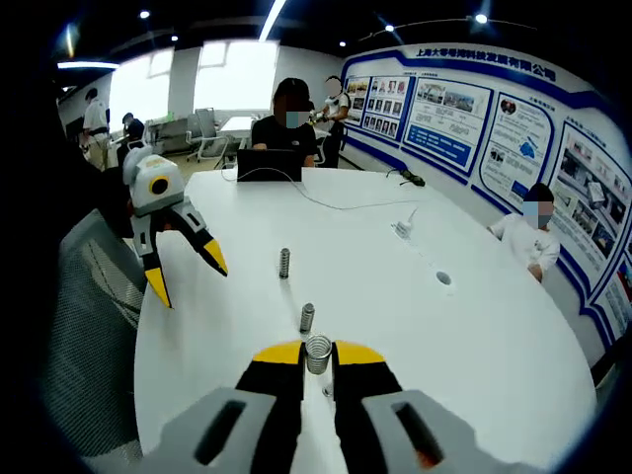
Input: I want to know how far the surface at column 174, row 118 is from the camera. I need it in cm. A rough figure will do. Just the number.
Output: 288
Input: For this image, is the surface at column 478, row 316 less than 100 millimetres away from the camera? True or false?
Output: false
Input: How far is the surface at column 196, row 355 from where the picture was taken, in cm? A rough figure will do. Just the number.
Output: 21
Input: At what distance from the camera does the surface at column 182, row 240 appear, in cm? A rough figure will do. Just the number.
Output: 37
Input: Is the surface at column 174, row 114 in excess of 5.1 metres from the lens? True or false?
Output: false
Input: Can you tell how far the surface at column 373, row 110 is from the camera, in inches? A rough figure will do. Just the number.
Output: 113
